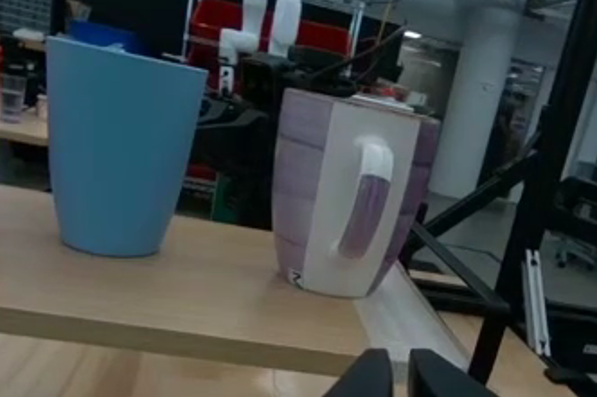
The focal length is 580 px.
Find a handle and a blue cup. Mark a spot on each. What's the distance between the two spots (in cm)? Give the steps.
Handle: pixel (374, 185), depth ≈ 28.5 cm
Blue cup: pixel (123, 96), depth ≈ 28.4 cm
Difference across the image ≈ 13.1 cm
Depth difference = 28.5 - 28.4 = 0.1 cm
Straight-line distance = √(difference across the image² + depth difference²) = √(13.1² + 0.1²) = 13.1 cm
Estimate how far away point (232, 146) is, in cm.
55.8
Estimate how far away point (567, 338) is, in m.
0.846
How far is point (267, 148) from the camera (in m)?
0.575
